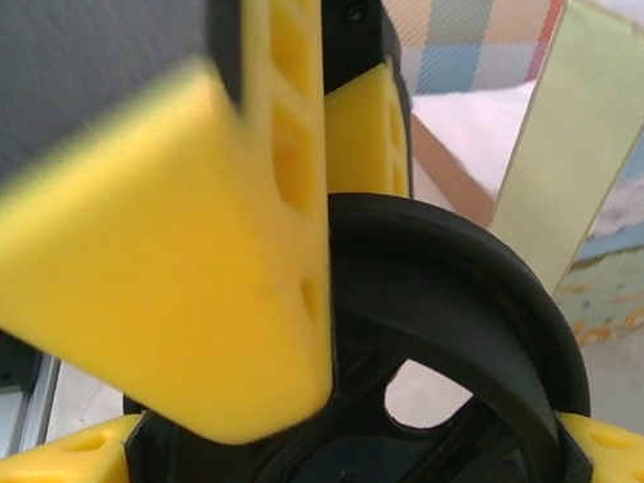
Of point [256, 433] and point [448, 464], which one is farther from the camera? Format: JSON
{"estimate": "point [448, 464]"}
Compare point [101, 83] with point [260, 450]: which one is closer to the camera? Format: JSON
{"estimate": "point [101, 83]"}
How far back from the lens is point [351, 291], in cm? No need to be exact. Format: JSON
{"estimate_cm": 7}
Can you tell if point [376, 354] is more than 4 centimetres away from the camera? Format: JSON
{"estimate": true}
Could you tell me how far apart point [351, 291] and point [256, 433] really are, in cm? No need to be exact. Format: JSON
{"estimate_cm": 2}
Estimate how far from the lens point [482, 289] is. I need it in cm. No need to be exact. Format: JSON
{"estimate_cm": 8}
